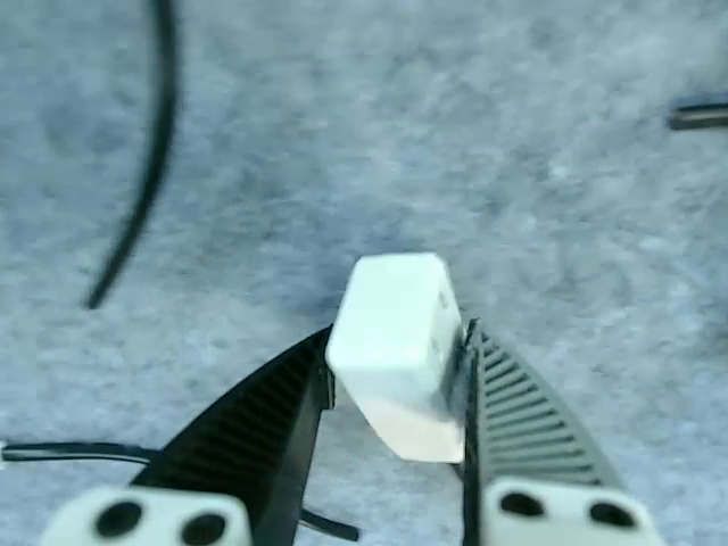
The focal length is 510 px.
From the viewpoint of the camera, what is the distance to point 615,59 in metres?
0.10

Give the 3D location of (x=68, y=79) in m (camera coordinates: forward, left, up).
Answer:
(0.100, 0.057, 0.038)

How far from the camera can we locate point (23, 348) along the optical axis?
142 mm

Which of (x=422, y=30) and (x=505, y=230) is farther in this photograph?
(x=505, y=230)

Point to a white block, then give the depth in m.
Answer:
[398, 354], 0.102 m

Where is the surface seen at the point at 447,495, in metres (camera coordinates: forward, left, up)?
(0.184, -0.030, -0.079)

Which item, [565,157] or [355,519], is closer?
[565,157]

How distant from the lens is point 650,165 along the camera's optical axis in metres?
0.11

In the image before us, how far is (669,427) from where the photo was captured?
6.32 inches

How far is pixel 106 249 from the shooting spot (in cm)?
12.3

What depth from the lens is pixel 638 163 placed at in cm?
10.9

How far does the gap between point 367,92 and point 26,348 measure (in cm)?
11.7

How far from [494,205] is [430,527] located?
139 mm

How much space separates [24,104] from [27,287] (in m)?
0.05

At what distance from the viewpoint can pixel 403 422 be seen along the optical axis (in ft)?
0.39

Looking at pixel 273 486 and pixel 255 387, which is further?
pixel 255 387

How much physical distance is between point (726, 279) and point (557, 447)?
75mm

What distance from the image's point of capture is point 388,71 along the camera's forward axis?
0.324ft
